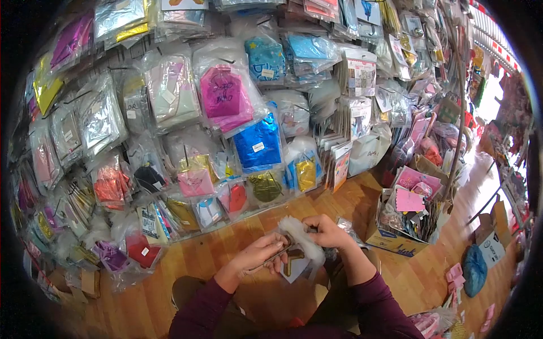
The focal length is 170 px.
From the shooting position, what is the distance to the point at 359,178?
117.5 centimetres

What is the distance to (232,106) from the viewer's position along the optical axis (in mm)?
408

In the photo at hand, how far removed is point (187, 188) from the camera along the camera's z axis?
1.633 ft

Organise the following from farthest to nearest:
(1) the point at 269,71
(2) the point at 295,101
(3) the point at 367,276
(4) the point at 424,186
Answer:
(4) the point at 424,186, (2) the point at 295,101, (1) the point at 269,71, (3) the point at 367,276

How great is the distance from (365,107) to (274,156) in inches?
17.72

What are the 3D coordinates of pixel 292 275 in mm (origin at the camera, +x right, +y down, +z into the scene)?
(49, 273, 402)

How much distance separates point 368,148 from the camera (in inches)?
35.39

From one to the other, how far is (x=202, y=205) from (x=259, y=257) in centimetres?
38.6

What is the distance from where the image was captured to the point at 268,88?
1.831 ft

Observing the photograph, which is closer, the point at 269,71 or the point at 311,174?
the point at 269,71

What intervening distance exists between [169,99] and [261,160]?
346mm

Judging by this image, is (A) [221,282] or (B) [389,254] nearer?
(A) [221,282]

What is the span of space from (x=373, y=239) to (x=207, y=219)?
2.715 ft

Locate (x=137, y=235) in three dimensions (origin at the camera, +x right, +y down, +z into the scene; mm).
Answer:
(-557, 258, 511)

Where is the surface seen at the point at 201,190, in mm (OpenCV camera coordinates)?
(-230, 58, 513)

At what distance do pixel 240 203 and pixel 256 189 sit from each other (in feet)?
0.317

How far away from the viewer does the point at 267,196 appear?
811mm

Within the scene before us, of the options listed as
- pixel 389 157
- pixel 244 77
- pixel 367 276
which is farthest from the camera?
pixel 389 157

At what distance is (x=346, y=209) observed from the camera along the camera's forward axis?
3.325 feet

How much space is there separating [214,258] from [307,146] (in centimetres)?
72.5

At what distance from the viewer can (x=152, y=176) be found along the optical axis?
0.409 metres

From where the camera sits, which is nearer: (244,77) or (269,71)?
(244,77)

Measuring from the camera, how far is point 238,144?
53.8 cm
